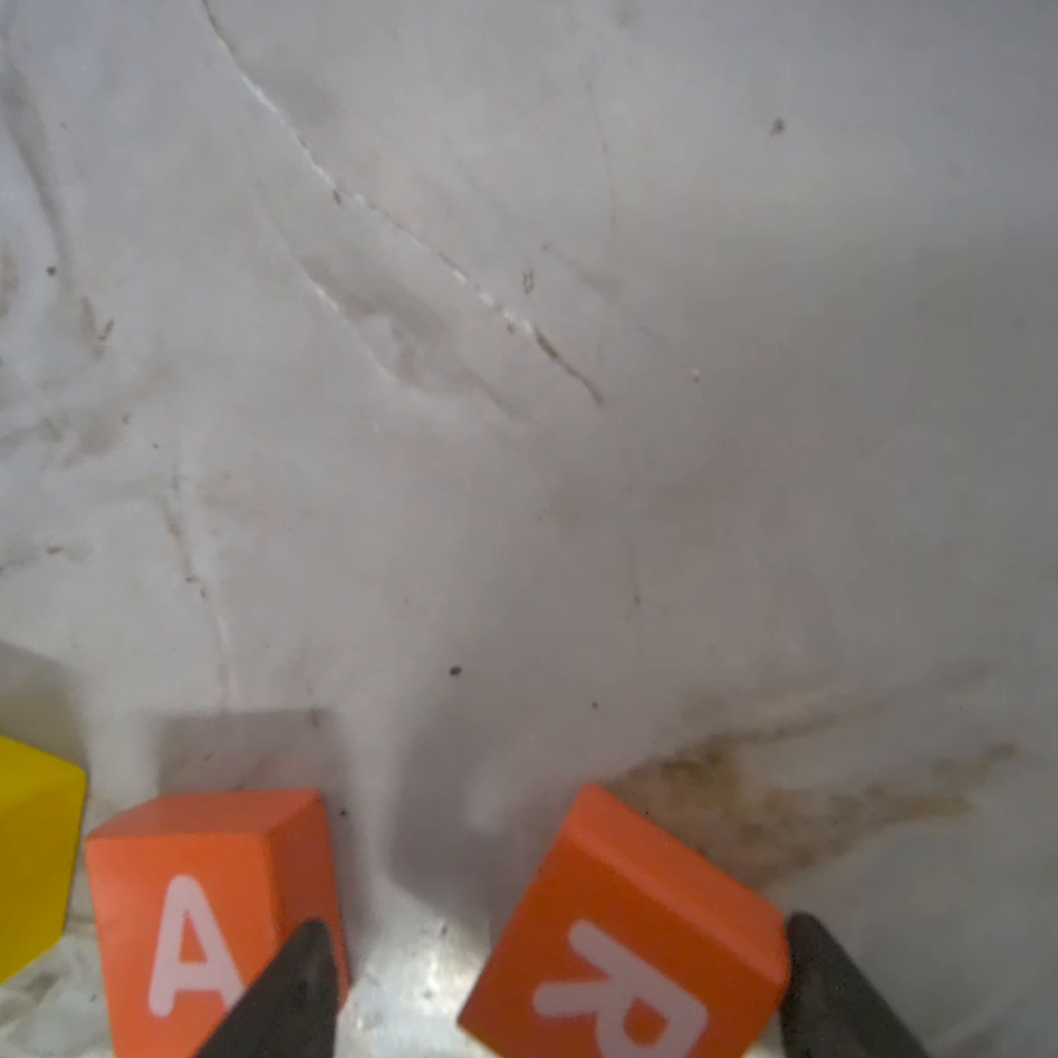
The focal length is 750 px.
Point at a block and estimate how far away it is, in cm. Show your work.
Pixel: (199, 932)
Endpoints: (98, 941), (339, 906)
Apparent size = sqrt((339 - 98)^2 + (941 - 906)^2) = 244 px
Real size: about 3.2 cm
Distance = focal length * real size / apparent size = 750 * 3.2 / 244 = 9.8 cm
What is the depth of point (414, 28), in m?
0.10
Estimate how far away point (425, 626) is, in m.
0.11
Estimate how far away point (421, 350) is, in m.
0.10
